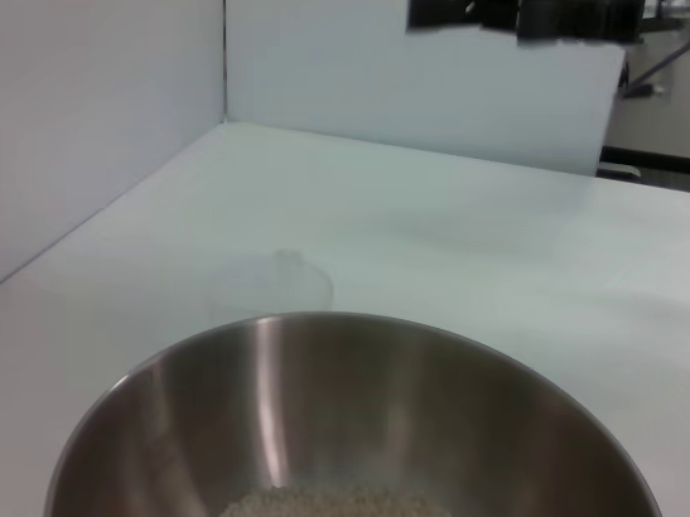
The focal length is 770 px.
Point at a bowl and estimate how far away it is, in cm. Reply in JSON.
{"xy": [303, 397], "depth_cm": 38.8}
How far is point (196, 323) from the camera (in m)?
0.517
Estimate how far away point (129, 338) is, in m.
0.501
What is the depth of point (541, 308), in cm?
54.7
